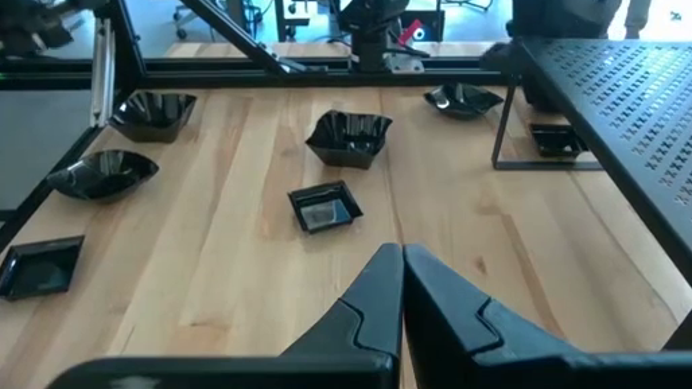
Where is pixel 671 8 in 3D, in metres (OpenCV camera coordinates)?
(2.583, -1.478, 3.318)

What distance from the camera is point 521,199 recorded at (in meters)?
0.467

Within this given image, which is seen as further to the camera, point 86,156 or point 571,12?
point 86,156

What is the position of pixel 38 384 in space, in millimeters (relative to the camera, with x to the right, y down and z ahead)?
(-218, 135, 321)

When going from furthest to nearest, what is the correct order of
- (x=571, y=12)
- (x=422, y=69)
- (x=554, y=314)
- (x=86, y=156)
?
(x=422, y=69), (x=86, y=156), (x=571, y=12), (x=554, y=314)

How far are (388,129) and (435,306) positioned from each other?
0.521 m

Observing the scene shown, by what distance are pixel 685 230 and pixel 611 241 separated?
0.740 feet

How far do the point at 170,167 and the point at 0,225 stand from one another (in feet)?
0.553

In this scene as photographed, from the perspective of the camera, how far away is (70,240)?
419 mm

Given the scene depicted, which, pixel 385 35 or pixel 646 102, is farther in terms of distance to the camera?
pixel 385 35

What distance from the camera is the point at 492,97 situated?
59.9 centimetres

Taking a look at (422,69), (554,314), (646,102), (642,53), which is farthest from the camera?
(422,69)

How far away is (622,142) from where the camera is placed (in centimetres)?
27.4

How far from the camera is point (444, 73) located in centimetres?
67.0

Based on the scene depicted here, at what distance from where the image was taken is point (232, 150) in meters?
0.550

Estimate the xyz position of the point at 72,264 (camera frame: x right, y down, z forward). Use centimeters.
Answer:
(-24.2, 6.2, 40.0)

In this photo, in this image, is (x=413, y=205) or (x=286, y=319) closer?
(x=286, y=319)

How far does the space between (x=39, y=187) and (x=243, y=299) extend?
29.1 centimetres

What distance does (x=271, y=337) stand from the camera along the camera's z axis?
0.347m

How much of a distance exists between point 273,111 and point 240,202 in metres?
0.199

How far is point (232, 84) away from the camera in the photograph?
0.686 meters

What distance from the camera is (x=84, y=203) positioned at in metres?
0.476

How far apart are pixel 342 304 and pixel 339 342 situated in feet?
0.043
